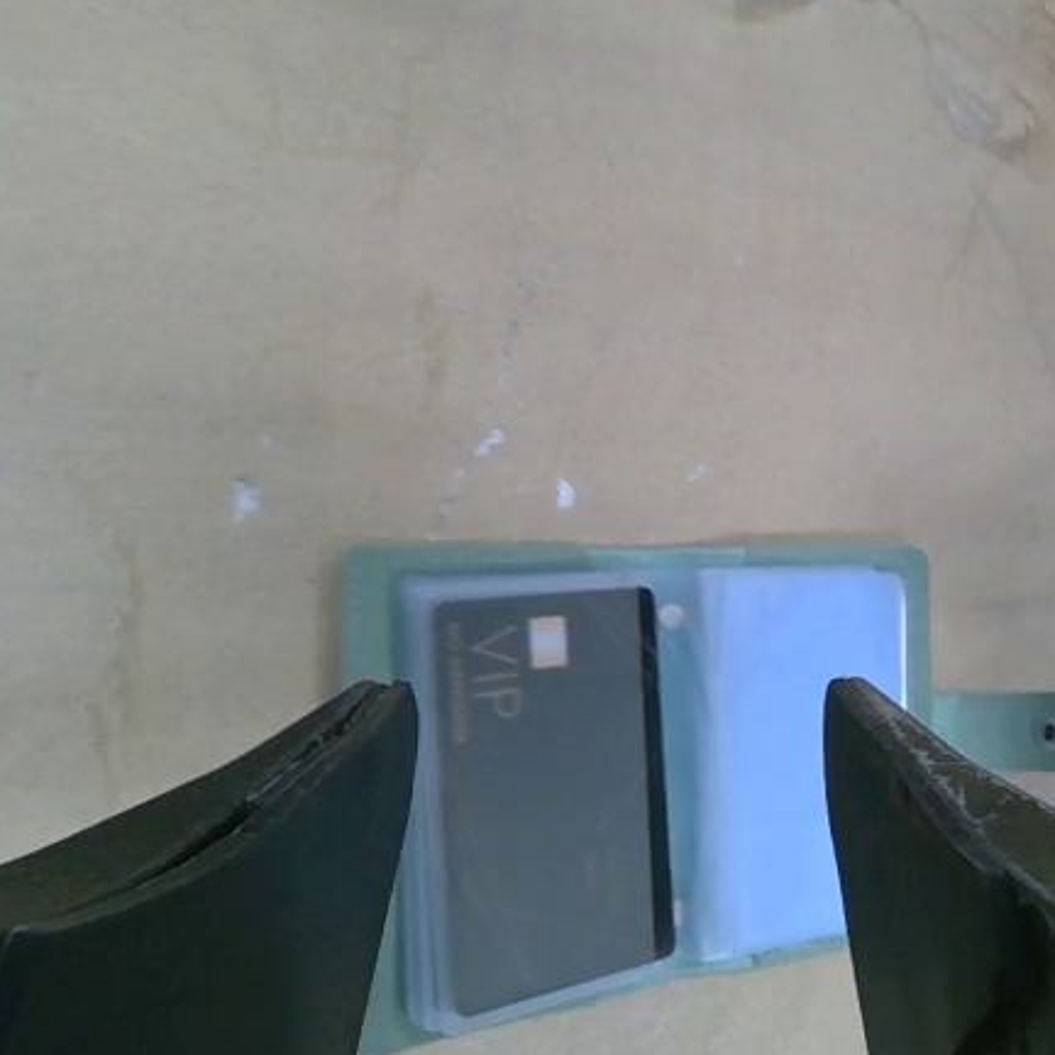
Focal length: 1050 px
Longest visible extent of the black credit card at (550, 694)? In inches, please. Approximately 3.3 inches
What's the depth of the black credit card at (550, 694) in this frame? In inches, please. Approximately 9.0 inches
